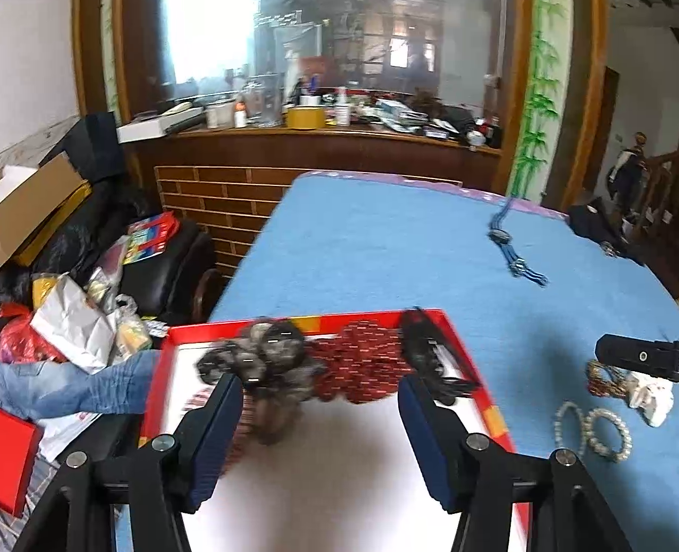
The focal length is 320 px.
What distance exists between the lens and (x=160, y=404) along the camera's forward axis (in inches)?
8.05

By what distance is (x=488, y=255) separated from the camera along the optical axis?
0.46 metres

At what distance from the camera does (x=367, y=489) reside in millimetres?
182

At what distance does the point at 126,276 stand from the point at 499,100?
1209mm

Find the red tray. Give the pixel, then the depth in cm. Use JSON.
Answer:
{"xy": [489, 408], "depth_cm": 21.9}

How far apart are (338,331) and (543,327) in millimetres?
266

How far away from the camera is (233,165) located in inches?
33.44

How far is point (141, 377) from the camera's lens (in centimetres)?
60.0

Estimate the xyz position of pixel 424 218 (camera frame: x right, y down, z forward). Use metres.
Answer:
(0.150, -0.102, 0.538)

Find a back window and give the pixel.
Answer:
(206, 30)

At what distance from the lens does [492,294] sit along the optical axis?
38.1cm

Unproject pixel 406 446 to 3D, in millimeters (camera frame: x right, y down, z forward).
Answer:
(53, 127, 211)

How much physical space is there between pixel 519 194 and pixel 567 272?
62.4 cm

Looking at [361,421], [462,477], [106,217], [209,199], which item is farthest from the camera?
[209,199]

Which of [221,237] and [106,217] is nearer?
[106,217]

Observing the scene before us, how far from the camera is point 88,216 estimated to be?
67.7 cm

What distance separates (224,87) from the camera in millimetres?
908

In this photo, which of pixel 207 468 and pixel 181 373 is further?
pixel 181 373

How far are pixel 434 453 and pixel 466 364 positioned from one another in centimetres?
20.5
